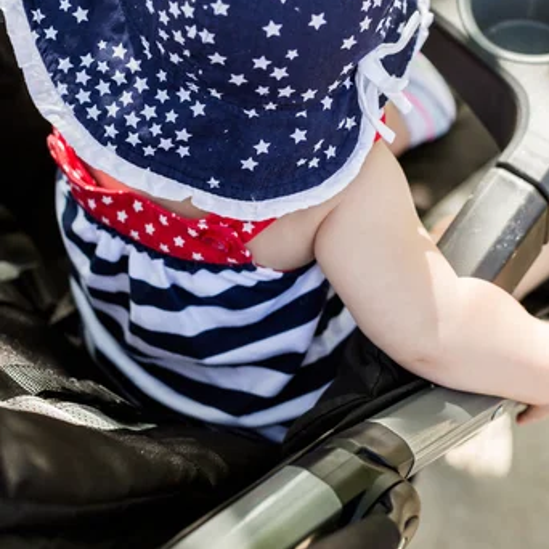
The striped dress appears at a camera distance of 0.930 m.
